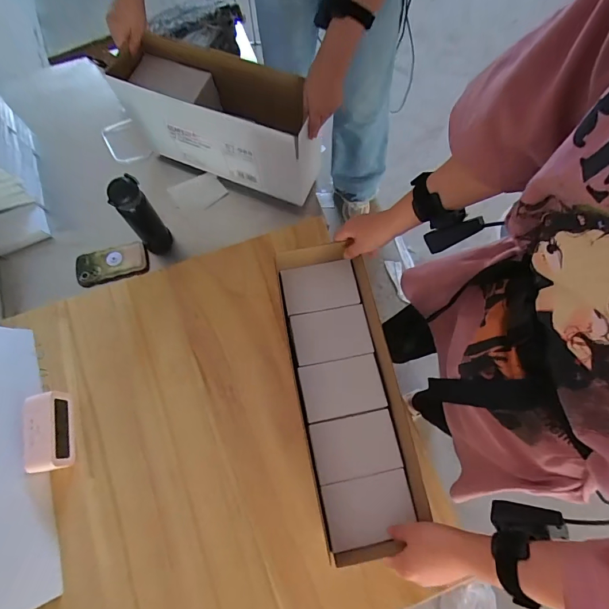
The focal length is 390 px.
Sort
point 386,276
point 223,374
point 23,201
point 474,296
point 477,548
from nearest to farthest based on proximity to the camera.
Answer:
point 477,548 < point 474,296 < point 223,374 < point 23,201 < point 386,276

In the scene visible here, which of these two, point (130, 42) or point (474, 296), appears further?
point (130, 42)

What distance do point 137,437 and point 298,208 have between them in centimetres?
66.2

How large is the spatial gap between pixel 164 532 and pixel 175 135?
843 millimetres

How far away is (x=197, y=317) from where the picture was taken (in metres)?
0.838

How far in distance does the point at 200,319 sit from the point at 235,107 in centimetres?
53.6

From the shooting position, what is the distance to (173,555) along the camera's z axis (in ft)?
2.329

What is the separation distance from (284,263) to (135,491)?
0.522 m

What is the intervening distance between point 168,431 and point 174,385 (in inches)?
3.62

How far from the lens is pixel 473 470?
1.776 ft

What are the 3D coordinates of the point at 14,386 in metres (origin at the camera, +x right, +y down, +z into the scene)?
(-0.576, 0.164, 0.774)

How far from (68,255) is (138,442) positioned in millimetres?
582

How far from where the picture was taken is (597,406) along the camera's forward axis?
0.293 m

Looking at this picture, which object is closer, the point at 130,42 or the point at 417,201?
the point at 417,201

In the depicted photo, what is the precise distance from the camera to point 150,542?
71.7 centimetres

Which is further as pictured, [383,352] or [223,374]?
[223,374]

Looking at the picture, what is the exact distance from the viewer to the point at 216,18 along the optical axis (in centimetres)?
103.8

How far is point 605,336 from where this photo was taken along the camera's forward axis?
0.298m

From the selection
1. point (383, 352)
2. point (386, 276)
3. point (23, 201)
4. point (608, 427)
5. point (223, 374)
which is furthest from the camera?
point (386, 276)

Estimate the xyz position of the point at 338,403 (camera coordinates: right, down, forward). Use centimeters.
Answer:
(5.3, 15.6, 61.6)

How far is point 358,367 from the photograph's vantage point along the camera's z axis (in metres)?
0.634

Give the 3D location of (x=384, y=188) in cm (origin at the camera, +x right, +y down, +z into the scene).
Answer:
(35.2, -51.1, 171.1)

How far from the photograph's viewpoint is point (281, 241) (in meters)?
0.897
